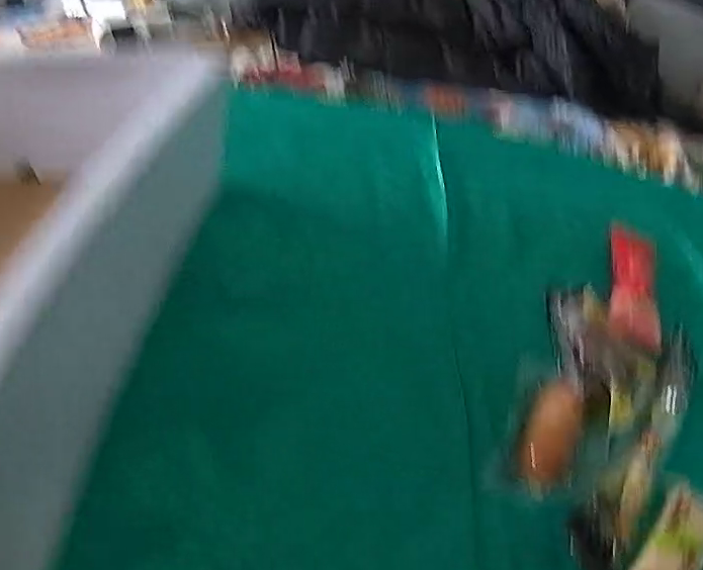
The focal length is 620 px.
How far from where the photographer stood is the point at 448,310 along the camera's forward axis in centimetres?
38.0

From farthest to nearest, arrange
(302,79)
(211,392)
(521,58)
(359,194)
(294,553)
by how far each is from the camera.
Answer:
(521,58) → (302,79) → (359,194) → (211,392) → (294,553)

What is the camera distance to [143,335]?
0.328 meters

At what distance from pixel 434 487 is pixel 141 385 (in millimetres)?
154

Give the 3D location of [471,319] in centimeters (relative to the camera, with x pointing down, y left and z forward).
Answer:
(2.1, -7.3, 37.7)

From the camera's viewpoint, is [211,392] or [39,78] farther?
[39,78]

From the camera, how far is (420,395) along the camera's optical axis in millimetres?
319

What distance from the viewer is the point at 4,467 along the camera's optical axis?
180 millimetres

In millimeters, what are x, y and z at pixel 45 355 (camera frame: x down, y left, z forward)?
(20, 113, 211)

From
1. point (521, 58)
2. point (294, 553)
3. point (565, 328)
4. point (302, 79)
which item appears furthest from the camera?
point (521, 58)

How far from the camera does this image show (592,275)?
0.446m

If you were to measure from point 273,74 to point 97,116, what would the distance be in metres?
0.527

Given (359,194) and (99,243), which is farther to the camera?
(359,194)

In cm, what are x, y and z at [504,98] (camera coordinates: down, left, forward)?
(-31.4, -23.6, 97.2)

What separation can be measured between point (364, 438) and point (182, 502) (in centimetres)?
9.2

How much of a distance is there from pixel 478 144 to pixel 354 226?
22.4 centimetres

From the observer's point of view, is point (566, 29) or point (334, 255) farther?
point (566, 29)

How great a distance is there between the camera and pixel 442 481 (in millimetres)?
277

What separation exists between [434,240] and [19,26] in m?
1.078

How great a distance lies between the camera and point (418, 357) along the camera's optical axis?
13.50 inches

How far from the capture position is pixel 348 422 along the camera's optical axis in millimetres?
298

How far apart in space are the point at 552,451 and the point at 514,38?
3.016 feet

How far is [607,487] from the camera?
27.3cm
